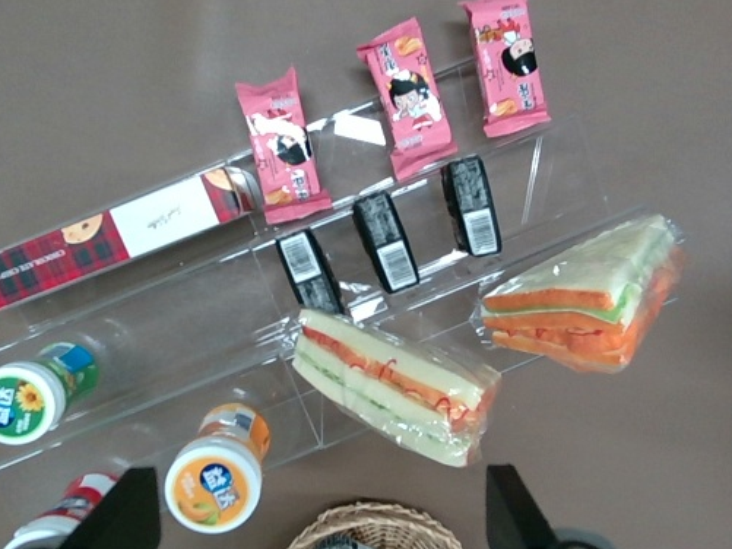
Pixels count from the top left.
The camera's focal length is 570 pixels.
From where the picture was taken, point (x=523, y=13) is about 0.473 meters away.
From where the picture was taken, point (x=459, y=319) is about 0.564 meters away.
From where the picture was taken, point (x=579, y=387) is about 0.580 meters away.
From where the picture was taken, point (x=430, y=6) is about 0.533 meters away.
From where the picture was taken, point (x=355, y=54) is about 0.533 meters away.
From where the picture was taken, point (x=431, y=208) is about 0.549 meters away.
